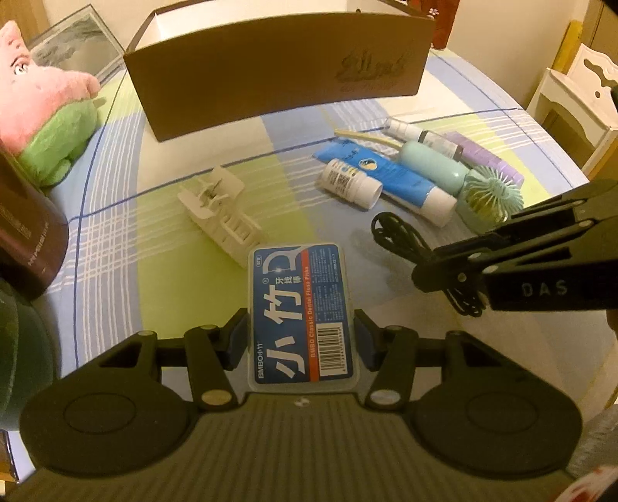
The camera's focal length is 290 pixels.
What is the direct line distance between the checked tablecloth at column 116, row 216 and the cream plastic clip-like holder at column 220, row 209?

13.2 centimeters

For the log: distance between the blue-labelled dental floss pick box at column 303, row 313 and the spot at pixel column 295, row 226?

10.5 centimeters

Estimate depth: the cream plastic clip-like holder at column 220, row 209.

19.4 centimeters

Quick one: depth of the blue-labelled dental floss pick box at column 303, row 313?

13.9 centimeters

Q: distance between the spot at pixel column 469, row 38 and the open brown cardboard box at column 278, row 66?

90.3 centimeters

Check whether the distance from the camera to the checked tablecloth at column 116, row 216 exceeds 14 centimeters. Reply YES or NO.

YES

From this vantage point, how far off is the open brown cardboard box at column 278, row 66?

25.4 centimeters

